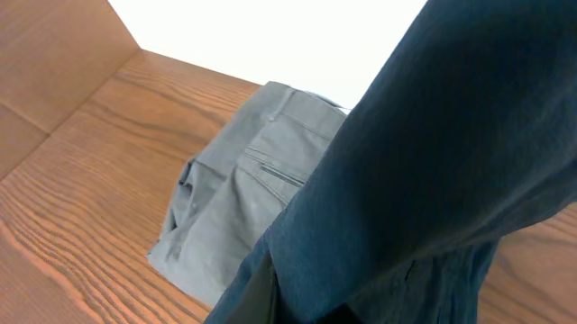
Which has the larger depth value, the surface at [236, 222] or the surface at [77, 118]? Answer: the surface at [77, 118]
depth from camera for the surface at [50, 302] Answer: about 317 millimetres
Please report the distance between the lens and the surface at [22, 279]. Answer: about 336 millimetres
Check whether the distance from the camera to the surface at [129, 201] exceeds 220 millimetres. Answer: yes
Quick one: the surface at [97, 292] or the surface at [174, 96], which is farther out from the camera? Answer: the surface at [174, 96]
